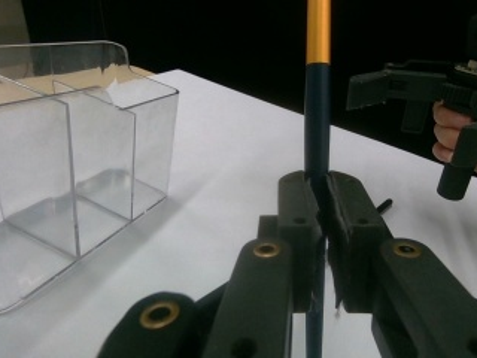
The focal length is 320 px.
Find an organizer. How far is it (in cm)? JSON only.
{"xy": [72, 117], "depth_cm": 13.9}
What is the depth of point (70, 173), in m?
0.15
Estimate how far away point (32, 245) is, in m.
0.15
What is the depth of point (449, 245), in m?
0.30
